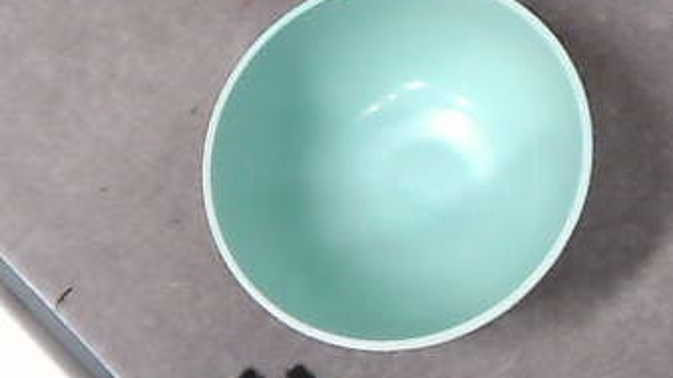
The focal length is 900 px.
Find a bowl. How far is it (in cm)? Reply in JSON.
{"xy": [399, 160], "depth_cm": 32.4}
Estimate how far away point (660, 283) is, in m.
0.287
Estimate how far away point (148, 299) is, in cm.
34.8
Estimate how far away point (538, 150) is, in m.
0.284
